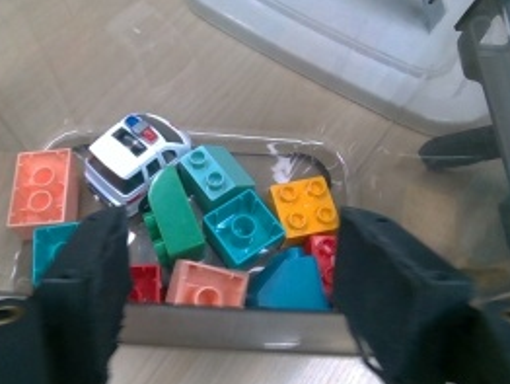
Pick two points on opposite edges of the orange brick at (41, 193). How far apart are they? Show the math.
Physical size: about 3.6 cm
Edges: (12, 193), (76, 193)
Size in the image = 76 - 12 = 64 px
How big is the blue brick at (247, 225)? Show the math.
Physical size: about 3.5 cm
Edges: (216, 248), (268, 210)
Size in the image = sqrt((268 - 216)^2 + (248 - 210)^2) = 64 px
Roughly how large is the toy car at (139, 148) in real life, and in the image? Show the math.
Physical size: about 5.6 cm
Edges: (99, 195), (164, 120)
Size in the image = sqrt((164 - 99)^2 + (195 - 120)^2) = 99 px
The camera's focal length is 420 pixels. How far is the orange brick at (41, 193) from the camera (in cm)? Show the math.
Depth = focal length * physical size / size in the image = 420 * 3.6 / 64 = 23.6 cm
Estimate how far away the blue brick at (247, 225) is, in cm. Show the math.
Depth = focal length * physical size / size in the image = 420 * 3.5 / 64 = 23.0 cm
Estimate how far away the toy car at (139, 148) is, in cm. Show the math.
Depth = focal length * physical size / size in the image = 420 * 5.6 / 99 = 23.8 cm
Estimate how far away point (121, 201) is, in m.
0.231
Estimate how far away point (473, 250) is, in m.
0.245
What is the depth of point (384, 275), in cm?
8.0
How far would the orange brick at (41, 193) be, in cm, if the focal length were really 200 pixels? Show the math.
Depth = focal length * physical size / size in the image = 200 * 3.6 / 64 = 11.2 cm
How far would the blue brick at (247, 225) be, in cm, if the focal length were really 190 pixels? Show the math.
Depth = focal length * physical size / size in the image = 190 * 3.5 / 64 = 10.4 cm
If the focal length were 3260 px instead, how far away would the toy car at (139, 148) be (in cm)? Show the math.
Depth = focal length * physical size / size in the image = 3260 * 5.6 / 99 = 184.4 cm
